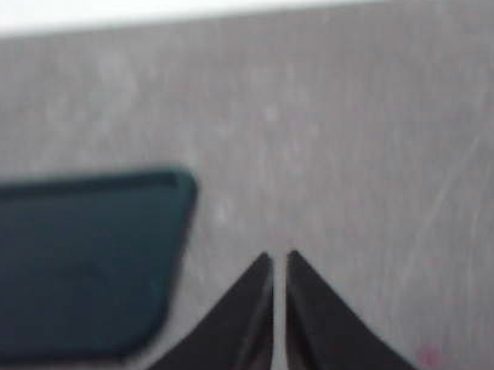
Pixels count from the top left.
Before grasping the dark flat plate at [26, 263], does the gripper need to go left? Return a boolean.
true
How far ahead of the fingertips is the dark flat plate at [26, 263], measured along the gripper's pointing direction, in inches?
7.8 in
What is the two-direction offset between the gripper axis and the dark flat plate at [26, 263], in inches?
left 6.4 in, down 5.2 in
